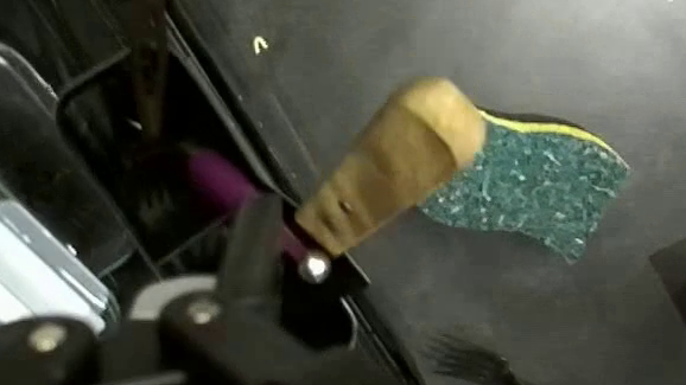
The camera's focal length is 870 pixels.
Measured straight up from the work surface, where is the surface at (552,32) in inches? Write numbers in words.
Zero inches
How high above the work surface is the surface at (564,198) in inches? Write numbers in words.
One inch
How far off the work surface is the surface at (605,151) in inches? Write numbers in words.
One inch
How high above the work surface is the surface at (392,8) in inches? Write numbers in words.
Zero inches
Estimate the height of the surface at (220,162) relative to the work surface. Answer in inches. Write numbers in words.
Six inches
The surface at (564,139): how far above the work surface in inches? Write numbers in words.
One inch
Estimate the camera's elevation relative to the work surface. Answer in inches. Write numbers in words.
Nineteen inches
